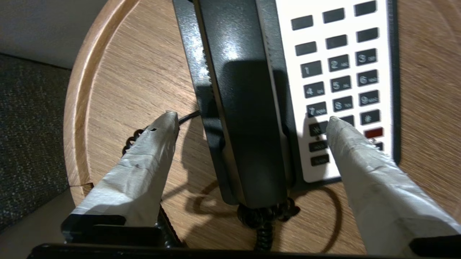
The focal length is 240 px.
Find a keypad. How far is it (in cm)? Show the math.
Position in the image: (338, 75)
Edges: (289, 91), (392, 87)
Size in pixels = sqrt((392 - 289)^2 + (91 - 87)^2) = 103 px
Real size: about 7.7 cm
Distance = focal length * real size / size in pixels = 240 * 7.7 / 103 = 17.9 cm
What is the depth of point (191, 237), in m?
0.24
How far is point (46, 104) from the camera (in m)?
0.45
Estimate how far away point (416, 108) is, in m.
0.24
